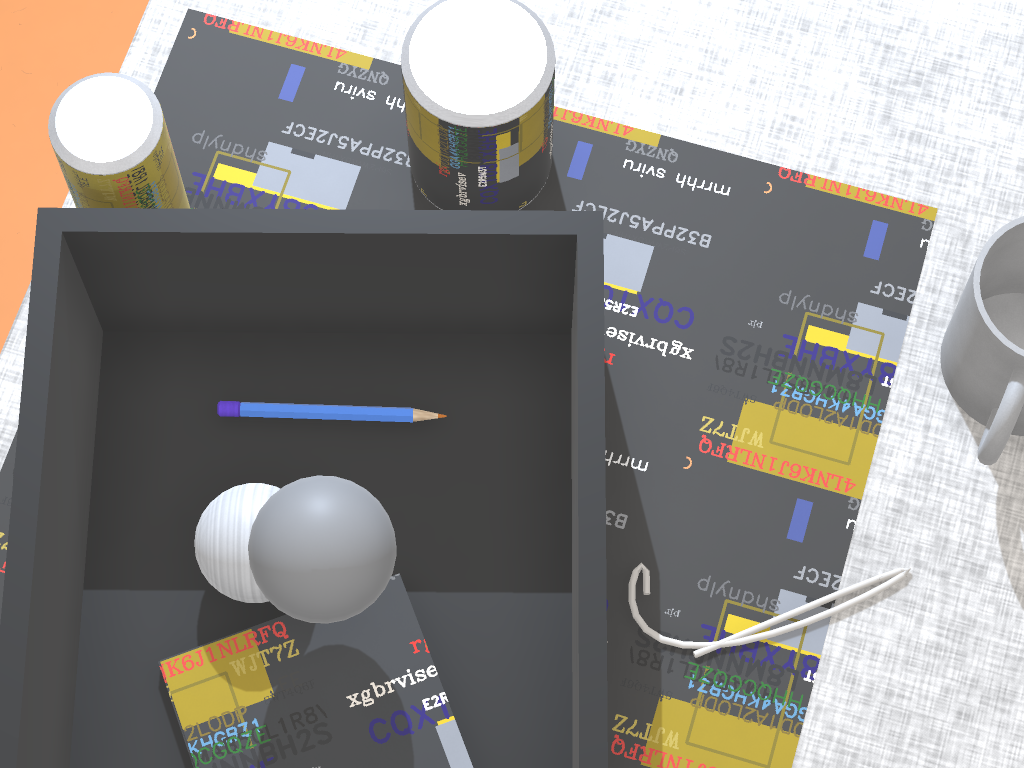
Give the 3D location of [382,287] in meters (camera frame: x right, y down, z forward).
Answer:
(-0.062, -0.046, 1.139)

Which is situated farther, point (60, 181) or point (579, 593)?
point (60, 181)

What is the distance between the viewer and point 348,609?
1054 mm

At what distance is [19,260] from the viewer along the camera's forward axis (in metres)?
1.940

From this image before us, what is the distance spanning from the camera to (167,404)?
1.177 m

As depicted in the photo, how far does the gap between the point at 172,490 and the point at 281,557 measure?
0.138m

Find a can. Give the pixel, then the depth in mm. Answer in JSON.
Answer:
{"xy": [479, 103], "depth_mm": 1119}

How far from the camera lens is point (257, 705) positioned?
1.110 metres

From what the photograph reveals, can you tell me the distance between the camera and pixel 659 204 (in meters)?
1.221

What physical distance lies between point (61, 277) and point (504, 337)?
231 mm

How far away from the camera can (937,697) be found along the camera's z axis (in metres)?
1.125

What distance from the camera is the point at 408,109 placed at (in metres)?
1.150

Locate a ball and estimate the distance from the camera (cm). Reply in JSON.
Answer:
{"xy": [322, 549], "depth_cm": 103.8}

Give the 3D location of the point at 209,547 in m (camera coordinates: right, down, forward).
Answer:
(-0.141, 0.076, 1.100)

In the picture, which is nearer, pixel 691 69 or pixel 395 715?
pixel 395 715

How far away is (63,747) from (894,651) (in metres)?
0.395

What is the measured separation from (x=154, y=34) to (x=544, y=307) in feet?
0.895

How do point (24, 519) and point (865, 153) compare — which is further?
point (865, 153)

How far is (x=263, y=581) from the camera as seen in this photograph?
1053mm
